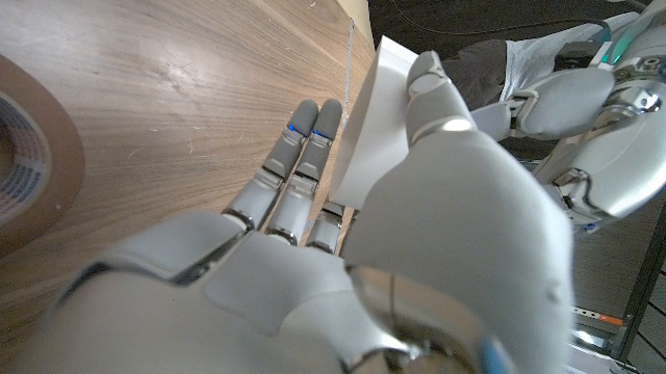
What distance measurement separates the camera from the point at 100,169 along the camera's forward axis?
0.631ft

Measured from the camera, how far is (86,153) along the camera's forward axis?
183 mm

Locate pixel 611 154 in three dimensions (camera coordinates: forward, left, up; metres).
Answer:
(0.129, -0.152, 0.021)

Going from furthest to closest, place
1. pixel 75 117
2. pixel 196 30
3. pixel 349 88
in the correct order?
1. pixel 349 88
2. pixel 196 30
3. pixel 75 117

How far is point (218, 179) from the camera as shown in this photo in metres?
0.298

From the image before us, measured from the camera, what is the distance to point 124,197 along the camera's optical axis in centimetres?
21.0

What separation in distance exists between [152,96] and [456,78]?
3.806 ft

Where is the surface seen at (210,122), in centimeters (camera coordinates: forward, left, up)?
(27.5, 14.9, 8.0)

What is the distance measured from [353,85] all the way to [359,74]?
0.173 feet

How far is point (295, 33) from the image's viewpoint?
1.269 ft

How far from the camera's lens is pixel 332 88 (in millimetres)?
538

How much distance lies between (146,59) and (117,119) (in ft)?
0.186

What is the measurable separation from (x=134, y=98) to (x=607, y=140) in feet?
1.128

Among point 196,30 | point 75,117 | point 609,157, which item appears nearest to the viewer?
point 609,157

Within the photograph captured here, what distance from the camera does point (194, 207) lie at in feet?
0.894

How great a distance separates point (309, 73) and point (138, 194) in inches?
13.34

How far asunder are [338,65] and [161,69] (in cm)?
40.6

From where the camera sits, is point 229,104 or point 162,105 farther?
point 229,104

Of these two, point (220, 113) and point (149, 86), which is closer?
point (149, 86)

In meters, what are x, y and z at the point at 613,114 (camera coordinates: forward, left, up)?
(0.139, -0.165, 0.044)

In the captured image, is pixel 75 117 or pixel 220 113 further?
pixel 220 113

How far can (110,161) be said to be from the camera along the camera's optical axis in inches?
7.76

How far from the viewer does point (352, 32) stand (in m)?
0.587
